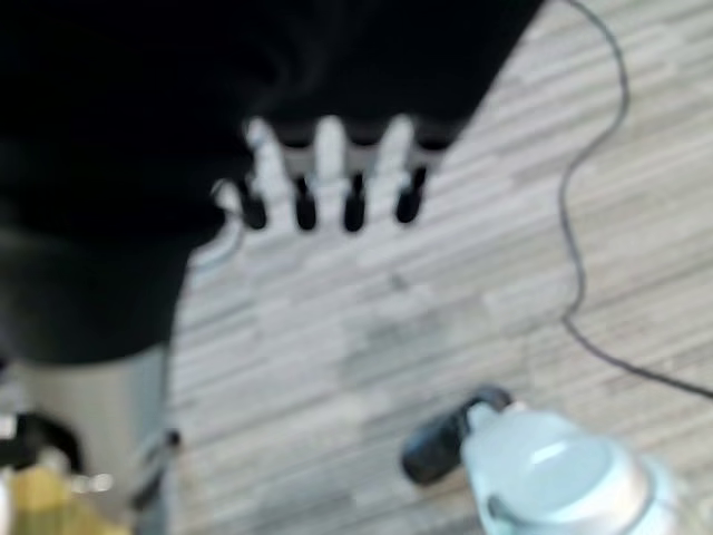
Please report the distance between the lens and the surface at (77, 450). Measure in centimeters.
Answer:
Its depth is about 10 centimetres.
I'm checking: the surface at (452, 348) further than 100 centimetres from the camera? (Y/N)
Answer:
N
what is distance of the surface at (476, 418) to the camera
Measure in centimeters.
Answer:
44 centimetres or so.
Need depth of the surface at (147, 463) from the camera. Measure in centimeters.
Answer:
Its depth is about 11 centimetres.
The surface at (381, 398) is it farther from camera than the surface at (557, 503)? (Y/N)
Answer:
Y
